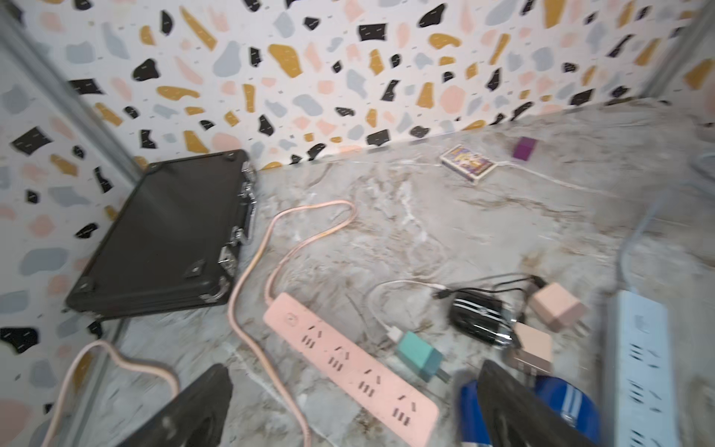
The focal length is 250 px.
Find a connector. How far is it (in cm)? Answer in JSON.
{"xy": [418, 354], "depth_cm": 27.3}
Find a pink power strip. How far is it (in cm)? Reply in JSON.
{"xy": [373, 385], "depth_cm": 26.8}
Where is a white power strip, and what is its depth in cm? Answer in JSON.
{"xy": [639, 396], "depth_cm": 24.4}
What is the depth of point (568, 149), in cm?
51.2
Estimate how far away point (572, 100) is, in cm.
60.1
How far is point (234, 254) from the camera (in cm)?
39.8
